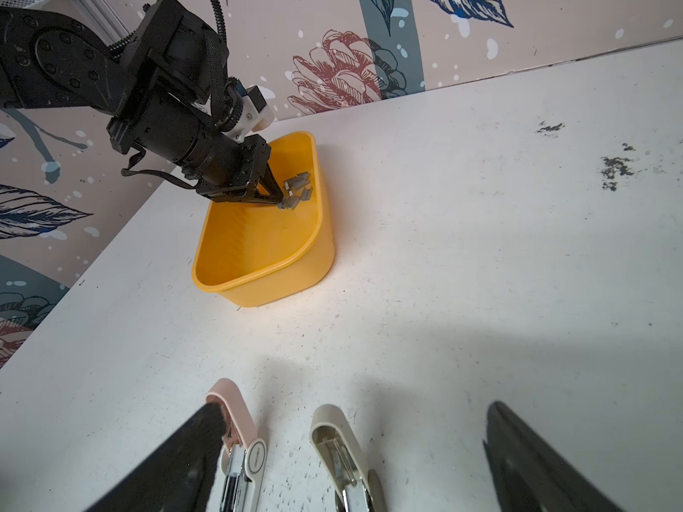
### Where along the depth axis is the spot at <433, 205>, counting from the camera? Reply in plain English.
The camera is 0.341 m from the spot at <433, 205>.

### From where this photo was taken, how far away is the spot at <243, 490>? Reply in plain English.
Somewhere near 0.235 m.

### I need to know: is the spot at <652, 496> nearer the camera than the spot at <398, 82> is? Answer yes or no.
yes

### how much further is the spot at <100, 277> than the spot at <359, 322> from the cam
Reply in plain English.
by 0.259 m

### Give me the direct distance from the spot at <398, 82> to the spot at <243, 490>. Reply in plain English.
About 0.605 m, straight-line.

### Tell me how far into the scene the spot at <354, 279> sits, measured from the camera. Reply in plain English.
It's roughly 0.324 m from the lens.

